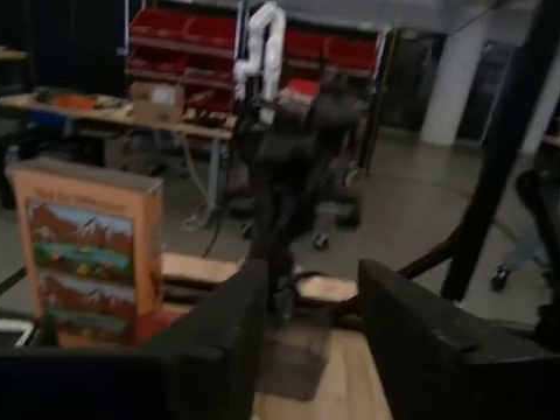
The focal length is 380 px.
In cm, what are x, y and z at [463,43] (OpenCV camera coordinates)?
(248.6, -224.7, 505.5)

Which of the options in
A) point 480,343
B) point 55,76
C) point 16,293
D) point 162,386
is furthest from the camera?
point 55,76

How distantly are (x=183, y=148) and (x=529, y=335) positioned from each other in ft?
10.96

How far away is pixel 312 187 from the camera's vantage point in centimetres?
46.3

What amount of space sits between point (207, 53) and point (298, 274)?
4.12 meters

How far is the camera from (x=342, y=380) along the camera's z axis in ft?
2.13

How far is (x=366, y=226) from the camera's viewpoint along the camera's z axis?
3372 mm

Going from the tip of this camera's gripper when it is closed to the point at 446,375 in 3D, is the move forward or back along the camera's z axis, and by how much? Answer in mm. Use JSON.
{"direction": "back", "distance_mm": 48}

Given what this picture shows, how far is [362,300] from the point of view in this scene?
10.0 cm

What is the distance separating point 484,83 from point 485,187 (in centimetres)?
568.3

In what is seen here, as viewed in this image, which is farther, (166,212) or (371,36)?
(371,36)

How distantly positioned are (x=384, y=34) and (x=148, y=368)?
5291 mm

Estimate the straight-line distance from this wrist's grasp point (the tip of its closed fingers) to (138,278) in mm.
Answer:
508

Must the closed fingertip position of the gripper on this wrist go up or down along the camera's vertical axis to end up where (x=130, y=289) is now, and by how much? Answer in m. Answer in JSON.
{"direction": "down", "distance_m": 0.100}

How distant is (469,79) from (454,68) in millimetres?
266

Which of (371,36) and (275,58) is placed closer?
(275,58)

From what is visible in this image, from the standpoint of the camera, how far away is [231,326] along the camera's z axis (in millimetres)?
66

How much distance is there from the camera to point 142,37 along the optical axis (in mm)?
4339

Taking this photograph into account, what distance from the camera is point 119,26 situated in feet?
14.18

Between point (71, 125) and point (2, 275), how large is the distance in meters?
1.46

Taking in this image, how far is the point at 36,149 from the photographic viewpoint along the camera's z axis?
9.204ft

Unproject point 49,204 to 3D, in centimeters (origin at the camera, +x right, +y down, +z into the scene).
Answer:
(-32.8, -0.7, 53.8)

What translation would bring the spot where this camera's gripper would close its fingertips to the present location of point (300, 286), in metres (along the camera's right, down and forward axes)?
(0.037, 0.162, 0.789)

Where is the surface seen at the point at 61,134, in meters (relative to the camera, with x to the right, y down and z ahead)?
(-1.786, -0.615, 3.096)

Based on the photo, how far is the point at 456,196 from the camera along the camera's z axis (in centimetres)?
461.5

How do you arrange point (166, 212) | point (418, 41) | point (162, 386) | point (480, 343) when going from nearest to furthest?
point (162, 386), point (480, 343), point (166, 212), point (418, 41)

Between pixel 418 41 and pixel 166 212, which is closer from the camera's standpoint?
pixel 166 212
